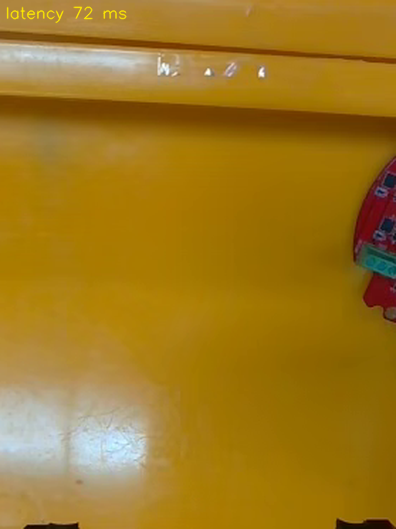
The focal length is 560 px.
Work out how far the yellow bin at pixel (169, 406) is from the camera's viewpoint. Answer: Roughly 27.4 centimeters.
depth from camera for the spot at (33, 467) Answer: Close to 28.5 centimeters.
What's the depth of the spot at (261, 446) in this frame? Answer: The depth is 28.3 centimeters.
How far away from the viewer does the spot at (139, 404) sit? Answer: About 27.4 centimeters from the camera.
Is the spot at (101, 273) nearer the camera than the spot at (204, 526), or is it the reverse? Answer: Going with the spot at (101, 273).
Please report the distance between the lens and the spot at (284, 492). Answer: Depth: 29.4 centimeters.
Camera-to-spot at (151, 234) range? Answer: It's roughly 24.6 centimeters from the lens.
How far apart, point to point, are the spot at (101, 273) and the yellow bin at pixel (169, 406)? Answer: Just about 7.5 centimeters.
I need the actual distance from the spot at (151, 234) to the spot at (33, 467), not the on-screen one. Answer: That's roughly 13.9 centimeters.
